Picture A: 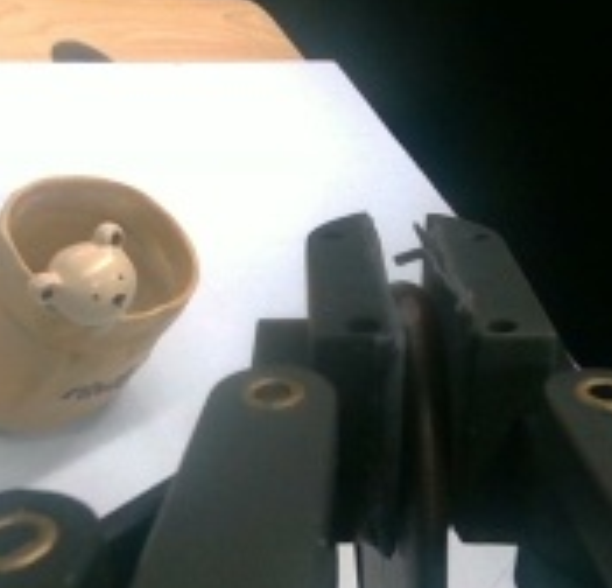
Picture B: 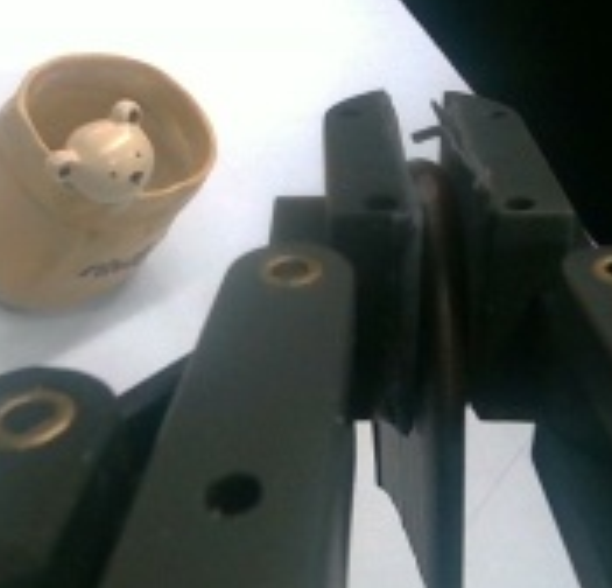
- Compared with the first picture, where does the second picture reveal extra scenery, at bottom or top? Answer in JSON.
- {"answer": "bottom"}
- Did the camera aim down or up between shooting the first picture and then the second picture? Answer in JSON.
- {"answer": "down"}
